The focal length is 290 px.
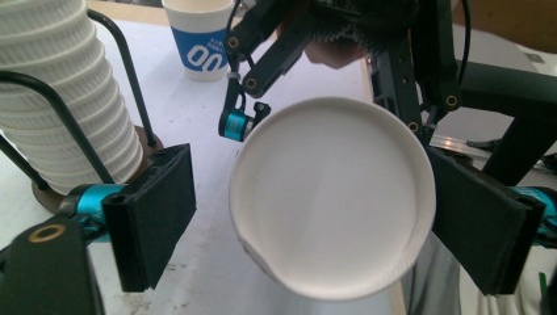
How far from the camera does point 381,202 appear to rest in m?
0.082

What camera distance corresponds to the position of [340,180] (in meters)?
0.083

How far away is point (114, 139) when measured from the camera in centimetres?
21.4

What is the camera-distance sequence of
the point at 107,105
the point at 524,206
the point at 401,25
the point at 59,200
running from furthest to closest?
the point at 59,200 > the point at 107,105 > the point at 401,25 > the point at 524,206

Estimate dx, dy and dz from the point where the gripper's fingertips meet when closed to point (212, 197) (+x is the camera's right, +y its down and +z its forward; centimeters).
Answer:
(-6.9, 3.0, 14.0)

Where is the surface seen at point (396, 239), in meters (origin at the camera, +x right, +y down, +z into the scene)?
(0.034, 0.024, 0.082)

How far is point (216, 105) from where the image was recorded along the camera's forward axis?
0.342 metres

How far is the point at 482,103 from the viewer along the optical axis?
32.6 cm

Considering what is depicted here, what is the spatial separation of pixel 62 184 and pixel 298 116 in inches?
8.63

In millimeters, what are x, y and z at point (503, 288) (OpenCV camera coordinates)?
(54, 32, 67)

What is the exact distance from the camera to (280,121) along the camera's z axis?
86 millimetres

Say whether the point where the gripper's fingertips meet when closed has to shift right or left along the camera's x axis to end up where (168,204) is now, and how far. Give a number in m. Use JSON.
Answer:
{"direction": "left", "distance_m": 0.042}

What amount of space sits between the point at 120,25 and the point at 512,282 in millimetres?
571

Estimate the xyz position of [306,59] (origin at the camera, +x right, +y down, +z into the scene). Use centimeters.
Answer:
(4.4, -14.7, 43.5)

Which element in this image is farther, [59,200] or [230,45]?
[59,200]

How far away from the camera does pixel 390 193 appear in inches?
3.26

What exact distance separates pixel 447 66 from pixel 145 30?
47.1 centimetres

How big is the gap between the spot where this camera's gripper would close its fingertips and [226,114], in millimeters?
59

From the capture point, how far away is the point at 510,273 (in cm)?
6.6

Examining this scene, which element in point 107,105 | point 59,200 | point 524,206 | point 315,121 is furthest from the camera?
point 59,200

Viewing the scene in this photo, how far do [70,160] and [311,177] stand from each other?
0.195m

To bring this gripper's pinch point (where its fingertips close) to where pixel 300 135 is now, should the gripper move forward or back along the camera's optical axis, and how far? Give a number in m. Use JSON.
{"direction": "back", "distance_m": 0.027}

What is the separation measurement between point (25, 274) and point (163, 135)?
0.870 ft

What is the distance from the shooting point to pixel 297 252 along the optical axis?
0.267ft

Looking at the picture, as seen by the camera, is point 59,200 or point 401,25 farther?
point 59,200

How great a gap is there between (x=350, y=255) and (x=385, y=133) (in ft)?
0.120

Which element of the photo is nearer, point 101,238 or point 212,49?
point 101,238
